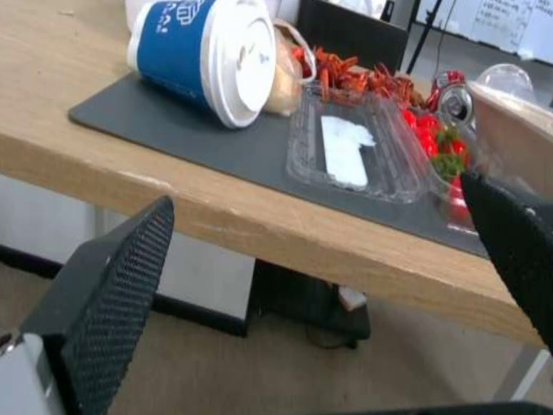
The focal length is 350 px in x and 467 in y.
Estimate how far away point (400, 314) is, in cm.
135.2
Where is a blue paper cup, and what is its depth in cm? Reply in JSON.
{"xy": [206, 49], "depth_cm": 24.9}
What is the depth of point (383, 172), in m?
0.29
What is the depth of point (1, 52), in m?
0.28
